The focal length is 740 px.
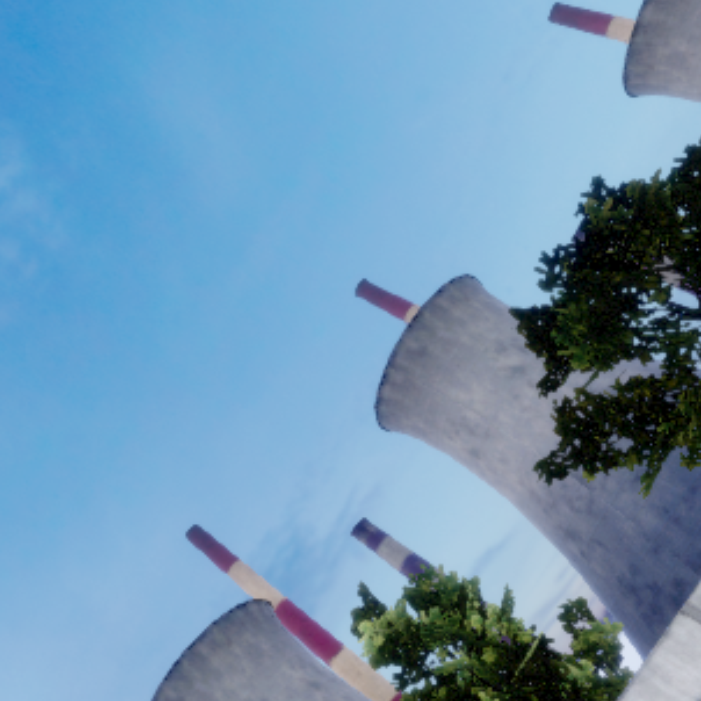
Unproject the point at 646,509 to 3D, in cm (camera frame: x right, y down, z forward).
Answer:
(3015, 1696, 8058)

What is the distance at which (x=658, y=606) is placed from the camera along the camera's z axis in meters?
79.3

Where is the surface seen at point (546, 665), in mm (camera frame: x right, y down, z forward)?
(3794, 6272, 14794)

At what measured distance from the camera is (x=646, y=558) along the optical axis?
8008 centimetres

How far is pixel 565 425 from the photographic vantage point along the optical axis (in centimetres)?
1735

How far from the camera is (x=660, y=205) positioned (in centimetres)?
1624

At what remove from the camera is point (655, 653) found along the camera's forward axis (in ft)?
41.8

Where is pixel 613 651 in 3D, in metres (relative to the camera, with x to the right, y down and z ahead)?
(5.30, 6.23, 15.56)

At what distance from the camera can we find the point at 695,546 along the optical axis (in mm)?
76250

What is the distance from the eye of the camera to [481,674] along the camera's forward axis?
14363 millimetres

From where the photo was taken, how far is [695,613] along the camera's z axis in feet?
41.8

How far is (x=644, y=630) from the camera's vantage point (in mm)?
82286

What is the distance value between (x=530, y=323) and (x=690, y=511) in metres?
67.5

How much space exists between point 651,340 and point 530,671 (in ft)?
25.6
